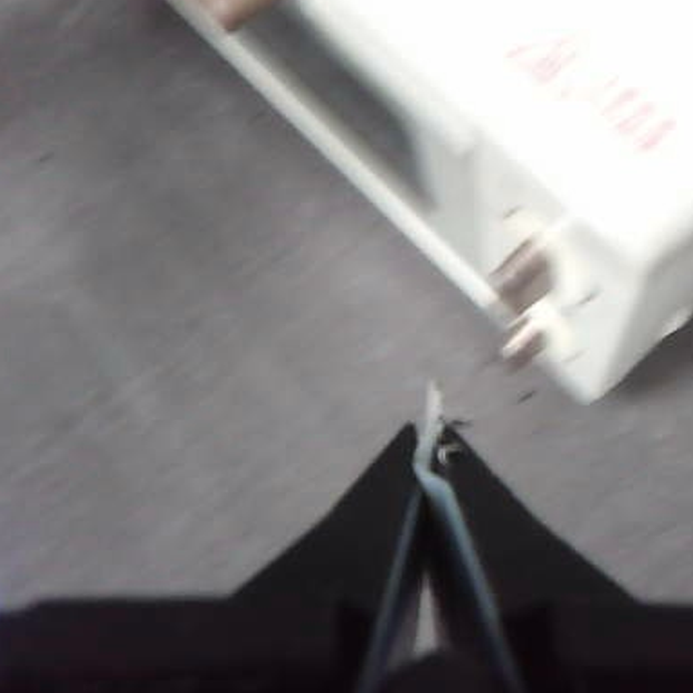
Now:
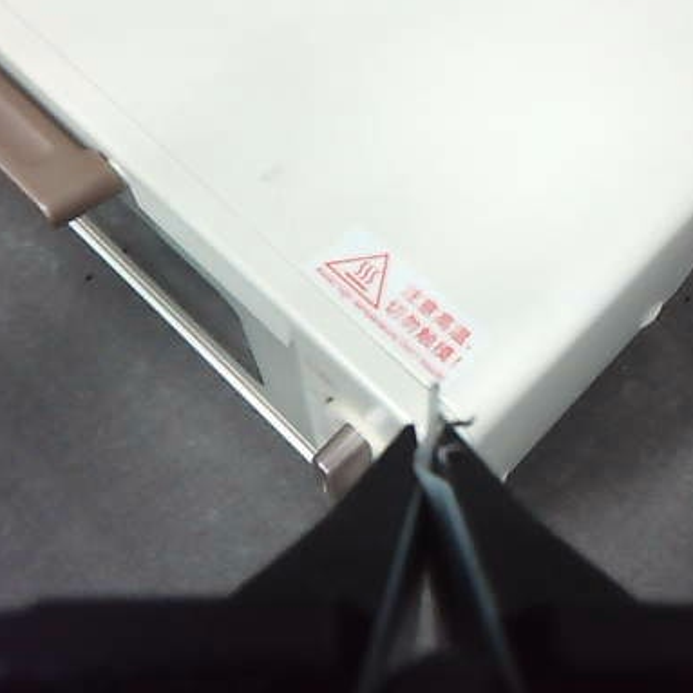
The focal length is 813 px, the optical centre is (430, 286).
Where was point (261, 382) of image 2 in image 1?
[433, 207]
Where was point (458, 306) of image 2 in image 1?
[659, 97]
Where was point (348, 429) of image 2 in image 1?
[527, 247]
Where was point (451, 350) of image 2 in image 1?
[653, 144]
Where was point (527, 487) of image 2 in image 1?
out of view
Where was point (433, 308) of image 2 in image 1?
[631, 99]
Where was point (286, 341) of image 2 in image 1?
[463, 151]
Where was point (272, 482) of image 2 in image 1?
[441, 317]
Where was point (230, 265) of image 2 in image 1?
[405, 62]
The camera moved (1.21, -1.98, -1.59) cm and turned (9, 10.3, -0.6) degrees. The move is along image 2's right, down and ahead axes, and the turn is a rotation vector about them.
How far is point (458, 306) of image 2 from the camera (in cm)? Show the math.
In image 1: (659, 97)
Lens distortion: small
Corrected for the turn = (659, 97) rotated by (-9, -10.3, 0.6) degrees = (505, 234)
Disparity in y = 234 - 306 = -72 px
Pixels from centre = 234 - 286 = -52 px
Depth = (focal length · move down - pixels from centre · move ahead) / disparity = (813 · (-1.98) - (-52) · (-1.59)) / (-72) = (-1609.74 - 82.68) / (-72) = -1692.42 / (-72) = 23.5 cm
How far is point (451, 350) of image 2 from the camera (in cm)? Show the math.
In image 1: (653, 144)
Lens distortion: small
Corrected for the turn = (653, 144) rotated by (-9, -10.3, 0.6) degrees = (500, 277)
Disparity in y = 277 - 350 = -73 px
Pixels from centre = 277 - 286 = -9 px
Depth = (focal length · move down - pixels from centre · move ahead) / disparity = (813 · (-1.98) - (-9) · (-1.59)) / (-73) = (-1609.74 - 14.31) / (-73) = -1624.05 / (-73) = 22.2 cm
